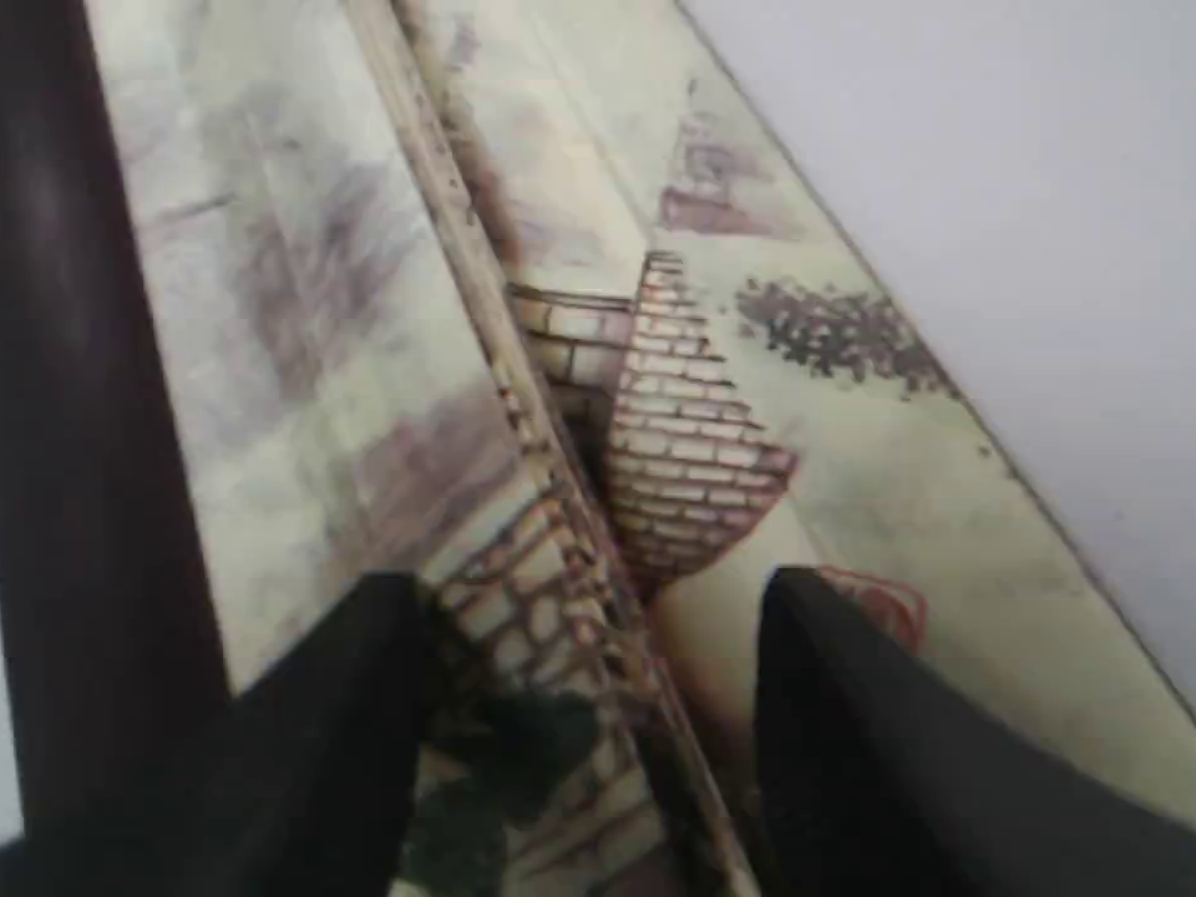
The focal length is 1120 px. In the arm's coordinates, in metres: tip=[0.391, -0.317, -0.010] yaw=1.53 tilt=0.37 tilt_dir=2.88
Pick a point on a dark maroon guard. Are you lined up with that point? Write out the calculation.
Dark maroon guard: at (59, 410)
Going straight down, the gripper lands at: (585, 655)
Offset right in the image ≈ -0.058 m
Offset up in the image ≈ 0.026 m
Image right, in the arm's axes = (cos(yaw), sin(yaw)) = (cos(1.53), sin(1.53)) = (0.041, 0.999)
Image up, in the arm's axes = (-sin(yaw), cos(yaw)) = (-0.999, 0.041)
Move = offset right × image right + offset up × image up = -0.058 × (0.041, 0.999) + 0.026 × (-0.999, 0.041) = (-0.028, -0.057) m
Target = tip + move = (0.391, -0.317) + (-0.028, -0.057) = (0.363, -0.374) m
Length of the move = √((-0.028)² + (-0.057)²) = 0.064 m
Lined up (within 0.02 m)? 0.064 ≥ 0.02, so no
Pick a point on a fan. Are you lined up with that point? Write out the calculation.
Fan: at (680, 425)
Going straight down, the gripper lands at: (585, 655)
Offset right in the image ≈ 0.014 m
Offset up in the image ≈ 0.024 m
Image right, in the arm's axes = (cos(yaw), sin(yaw)) = (cos(1.53), sin(1.53)) = (0.041, 0.999)
Image up, in the arm's axes = (-sin(yaw), cos(yaw)) = (-0.999, 0.041)
Move = offset right × image right + offset up × image up = 0.014 × (0.041, 0.999) + 0.024 × (-0.999, 0.041) = (-0.023, 0.015) m
Target = tip + move = (0.391, -0.317) + (-0.023, 0.015) = (0.368, -0.302) m
Length of the move = √((-0.023)² + 0.015²) = 0.027 m
Lined up (within 0.02 m)? 0.027 ≥ 0.02, so no
